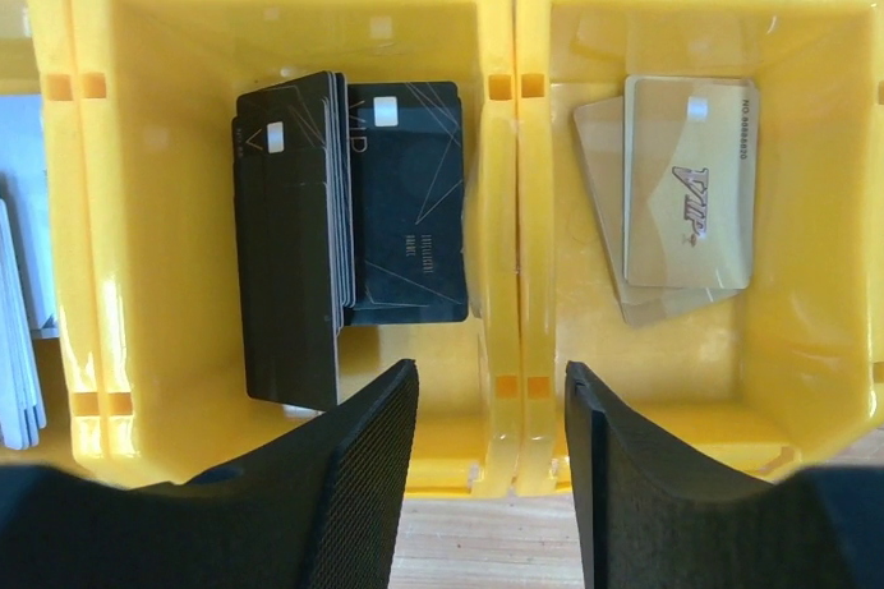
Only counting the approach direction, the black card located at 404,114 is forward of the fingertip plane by 108 millimeters.
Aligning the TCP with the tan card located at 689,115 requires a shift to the right.
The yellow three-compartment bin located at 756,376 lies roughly 147 millimeters from the fingertips.
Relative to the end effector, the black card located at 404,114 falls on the left.
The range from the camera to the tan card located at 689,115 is 231 millimeters.
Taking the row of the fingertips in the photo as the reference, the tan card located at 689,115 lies above it.
